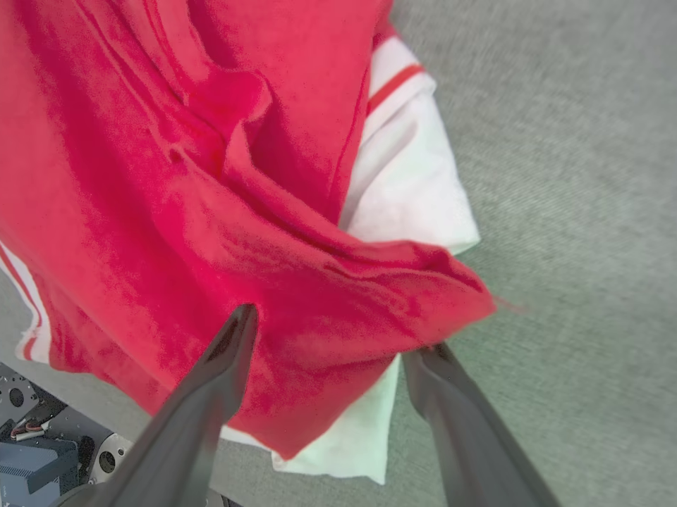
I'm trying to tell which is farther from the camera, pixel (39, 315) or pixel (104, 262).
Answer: pixel (39, 315)
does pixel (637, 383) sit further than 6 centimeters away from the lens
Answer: yes
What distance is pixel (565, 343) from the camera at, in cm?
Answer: approximately 11.5 centimeters
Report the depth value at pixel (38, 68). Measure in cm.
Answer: approximately 12.5 centimeters
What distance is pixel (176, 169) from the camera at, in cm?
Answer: approximately 12.2 centimeters
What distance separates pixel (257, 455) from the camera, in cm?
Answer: approximately 13.9 centimeters
